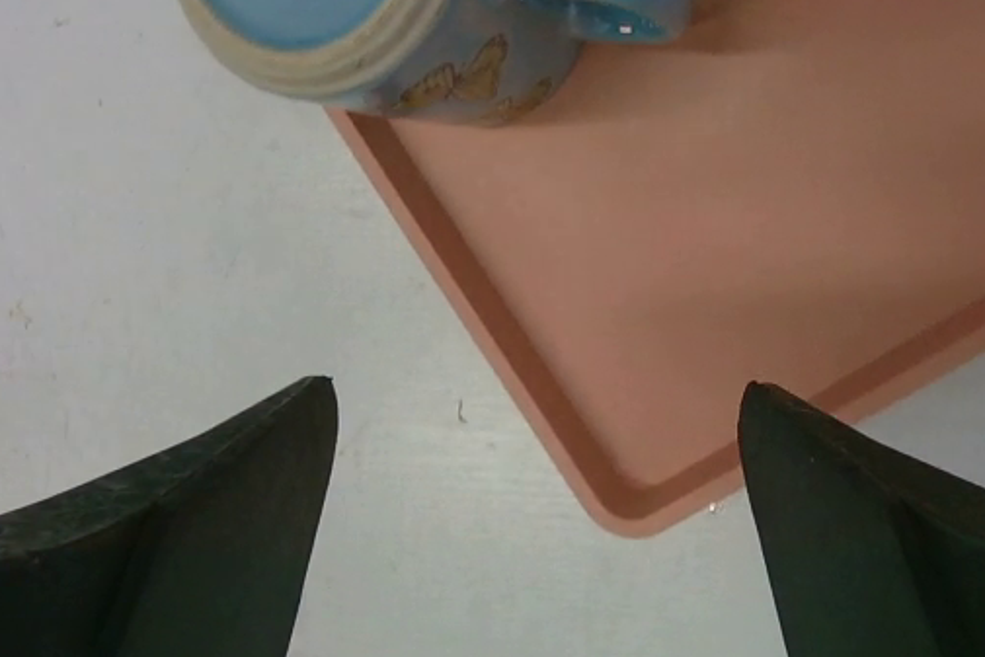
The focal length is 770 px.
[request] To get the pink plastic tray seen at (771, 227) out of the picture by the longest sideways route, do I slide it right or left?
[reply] left
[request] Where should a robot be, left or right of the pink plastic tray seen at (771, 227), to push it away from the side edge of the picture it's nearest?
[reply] right
